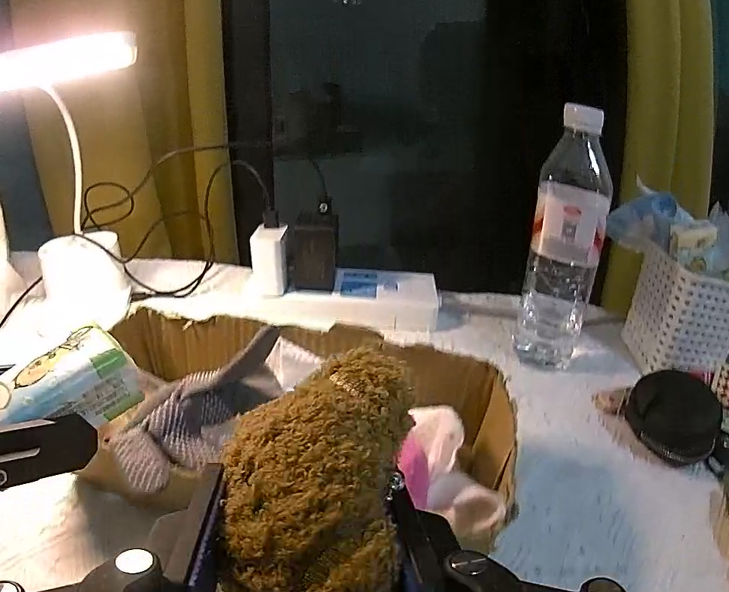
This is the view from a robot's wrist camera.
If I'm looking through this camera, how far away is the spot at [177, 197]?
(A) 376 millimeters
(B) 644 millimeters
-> B
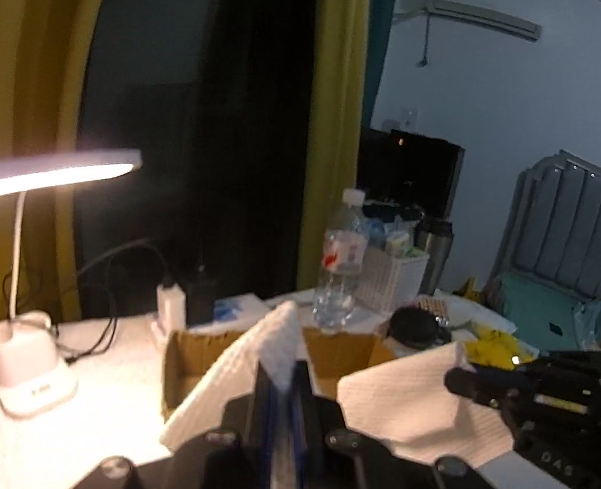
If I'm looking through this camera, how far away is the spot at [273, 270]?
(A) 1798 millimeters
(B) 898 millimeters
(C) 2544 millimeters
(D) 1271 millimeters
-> D
